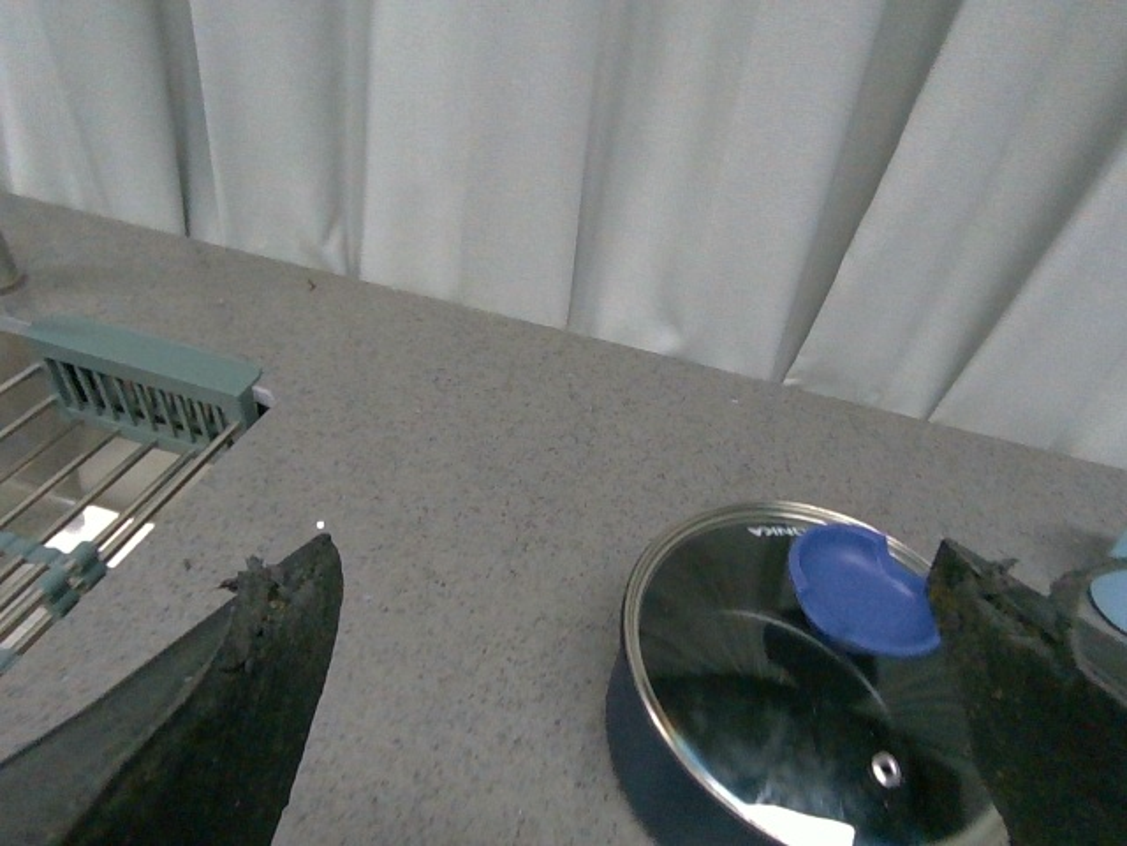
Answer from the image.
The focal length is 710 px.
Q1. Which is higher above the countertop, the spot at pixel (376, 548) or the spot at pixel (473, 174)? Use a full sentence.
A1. The one that's higher is the spot at pixel (473, 174).

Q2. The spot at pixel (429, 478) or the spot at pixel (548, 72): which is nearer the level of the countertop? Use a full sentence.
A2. The one that's lower is the spot at pixel (429, 478).

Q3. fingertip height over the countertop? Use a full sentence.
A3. The fingertips are 25 cm off the countertop.

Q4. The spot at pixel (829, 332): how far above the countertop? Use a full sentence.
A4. Relative to the countertop, the height of the spot at pixel (829, 332) is 6 cm.

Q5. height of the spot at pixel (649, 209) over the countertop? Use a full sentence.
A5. Measured up from the countertop, the spot at pixel (649, 209) is at 13 cm.

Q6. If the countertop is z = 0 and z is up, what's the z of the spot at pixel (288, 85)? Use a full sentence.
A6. Relative to the countertop, the height of the spot at pixel (288, 85) is 17 cm.

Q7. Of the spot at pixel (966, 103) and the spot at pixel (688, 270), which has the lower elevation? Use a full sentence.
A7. The one that's lower is the spot at pixel (688, 270).

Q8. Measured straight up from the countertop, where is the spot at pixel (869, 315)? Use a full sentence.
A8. Measured up from the countertop, the spot at pixel (869, 315) is at 9 cm.

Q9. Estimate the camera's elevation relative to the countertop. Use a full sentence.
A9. The lens's height over the countertop is 33 cm.

